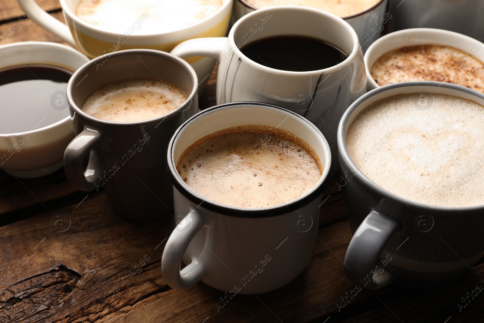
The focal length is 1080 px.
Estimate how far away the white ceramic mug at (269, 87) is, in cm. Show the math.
Edge pixels: (171, 51), (337, 126)
True size ≈ 12.1 cm
Size in pixels = √((337 − 171)² + (126 − 51)²) = 182 px
Distance from the camera = focal length × true size ÷ size in pixels = 1080 × 12.1 ÷ 182 = 71.8 cm
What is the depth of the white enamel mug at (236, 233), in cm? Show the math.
Edge pixels: (246, 102), (246, 294)
True size ≈ 11.8 cm
Size in pixels = 294 − 102 = 192 px
Distance from the camera = focal length × true size ÷ size in pixels = 1080 × 11.8 ÷ 192 = 66.4 cm
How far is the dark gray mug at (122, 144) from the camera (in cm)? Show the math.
Edge pixels: (133, 49), (132, 220)
True size ≈ 11.3 cm
Size in pixels = √((133 − 132)² + (220 − 49)²) = 171 px
Distance from the camera = focal length × true size ÷ size in pixels = 1080 × 11.3 ÷ 171 = 71.4 cm
